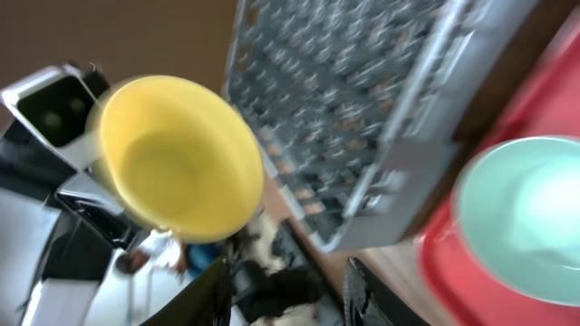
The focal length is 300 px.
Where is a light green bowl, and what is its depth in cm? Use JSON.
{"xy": [517, 198], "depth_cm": 26.0}
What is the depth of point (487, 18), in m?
0.228
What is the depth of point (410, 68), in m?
0.347
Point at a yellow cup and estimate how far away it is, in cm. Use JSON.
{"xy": [182, 159], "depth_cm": 17.1}
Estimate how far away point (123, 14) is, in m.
0.709
